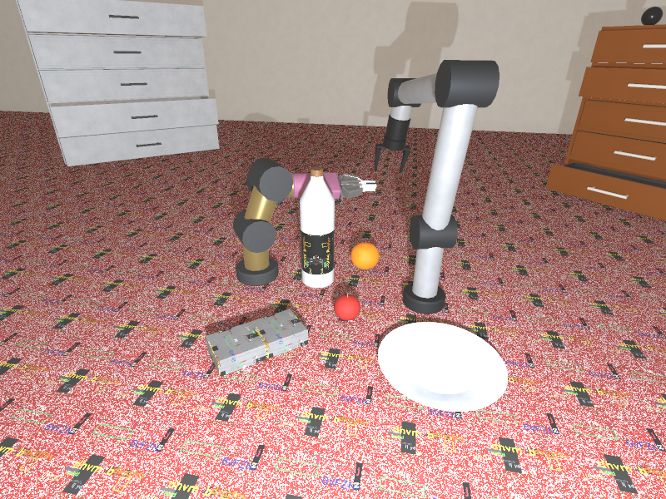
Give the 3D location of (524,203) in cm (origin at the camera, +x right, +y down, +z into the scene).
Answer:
(81.2, -19.5, 165.6)

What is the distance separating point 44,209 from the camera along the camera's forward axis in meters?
1.535

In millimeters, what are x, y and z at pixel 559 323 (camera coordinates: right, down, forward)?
(531, 174, 916)

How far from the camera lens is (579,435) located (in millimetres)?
648

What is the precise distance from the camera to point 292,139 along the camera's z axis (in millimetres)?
2827

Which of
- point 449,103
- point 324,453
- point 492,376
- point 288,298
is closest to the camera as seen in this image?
point 324,453

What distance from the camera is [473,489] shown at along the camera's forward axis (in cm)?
56.6

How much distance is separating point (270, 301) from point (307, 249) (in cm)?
16.0

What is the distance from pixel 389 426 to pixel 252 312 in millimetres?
432

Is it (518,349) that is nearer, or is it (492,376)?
(492,376)

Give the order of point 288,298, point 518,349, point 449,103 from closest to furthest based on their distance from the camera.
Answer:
point 449,103
point 518,349
point 288,298

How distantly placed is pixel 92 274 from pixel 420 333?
35.73 inches

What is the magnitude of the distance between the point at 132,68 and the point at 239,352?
206.2 centimetres

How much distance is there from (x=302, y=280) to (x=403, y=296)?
0.908ft

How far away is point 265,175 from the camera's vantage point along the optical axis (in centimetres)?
93.8

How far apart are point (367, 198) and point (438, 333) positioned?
3.054 feet

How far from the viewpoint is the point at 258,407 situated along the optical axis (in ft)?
2.275

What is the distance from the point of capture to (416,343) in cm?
84.1

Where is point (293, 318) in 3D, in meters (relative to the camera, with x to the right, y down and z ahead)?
(-0.087, 0.153, 0.860)

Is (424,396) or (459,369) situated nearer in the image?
(424,396)

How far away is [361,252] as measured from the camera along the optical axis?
109.5 cm

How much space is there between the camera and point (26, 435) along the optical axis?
63.8 cm

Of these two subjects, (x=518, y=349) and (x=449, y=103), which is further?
(x=518, y=349)
